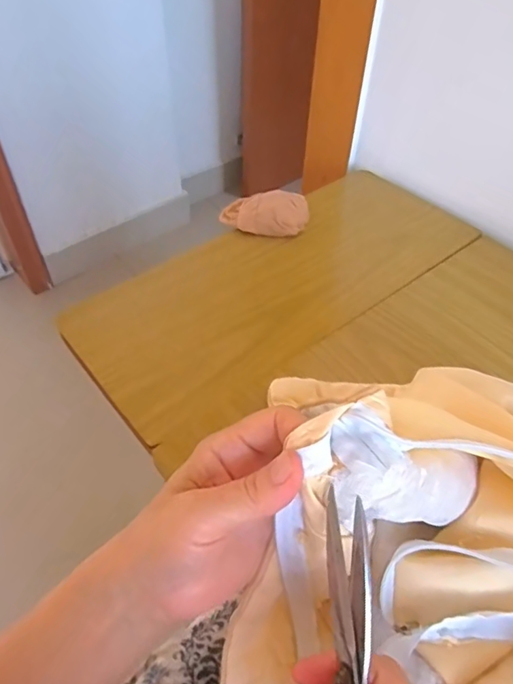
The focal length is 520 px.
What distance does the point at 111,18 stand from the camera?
4.246 ft

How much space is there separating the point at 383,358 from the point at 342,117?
0.354 m

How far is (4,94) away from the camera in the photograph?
1.227 metres

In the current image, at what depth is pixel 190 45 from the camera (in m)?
1.452

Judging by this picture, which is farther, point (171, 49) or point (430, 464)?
point (171, 49)

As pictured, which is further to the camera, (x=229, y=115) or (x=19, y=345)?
(x=229, y=115)

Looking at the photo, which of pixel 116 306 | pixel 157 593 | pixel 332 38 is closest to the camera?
pixel 157 593

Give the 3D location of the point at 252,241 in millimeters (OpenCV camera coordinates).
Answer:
(-5, -107, 549)

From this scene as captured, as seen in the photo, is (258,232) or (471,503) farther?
(258,232)

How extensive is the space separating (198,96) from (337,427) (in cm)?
155.9

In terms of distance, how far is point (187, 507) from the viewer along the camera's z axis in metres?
0.221

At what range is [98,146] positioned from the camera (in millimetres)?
1472

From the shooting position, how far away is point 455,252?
0.538 metres

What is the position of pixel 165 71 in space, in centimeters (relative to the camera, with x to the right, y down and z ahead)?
(-25.3, -75.6, 143.7)

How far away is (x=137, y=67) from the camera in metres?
1.399

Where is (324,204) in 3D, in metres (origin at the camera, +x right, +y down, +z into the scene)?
(0.079, -0.159, 0.594)

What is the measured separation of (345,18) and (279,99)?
1.143 metres

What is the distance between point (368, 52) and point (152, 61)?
102.6 centimetres

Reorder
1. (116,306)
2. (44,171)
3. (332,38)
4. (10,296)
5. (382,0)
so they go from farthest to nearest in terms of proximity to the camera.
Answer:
(10,296)
(44,171)
(332,38)
(382,0)
(116,306)

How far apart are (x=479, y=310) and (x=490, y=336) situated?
32mm

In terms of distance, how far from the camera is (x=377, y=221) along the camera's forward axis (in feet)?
1.885

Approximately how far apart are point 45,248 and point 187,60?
0.677 meters

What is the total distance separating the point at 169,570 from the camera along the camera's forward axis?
0.729 feet
